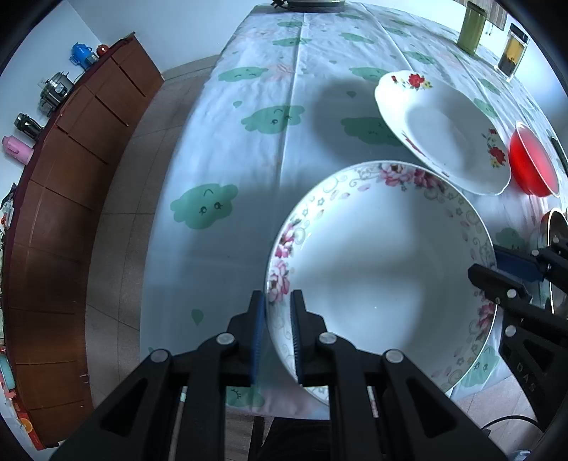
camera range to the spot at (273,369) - 146 millimeters.
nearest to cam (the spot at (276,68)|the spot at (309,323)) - The spot at (309,323).
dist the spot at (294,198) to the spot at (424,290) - 129 millimeters.
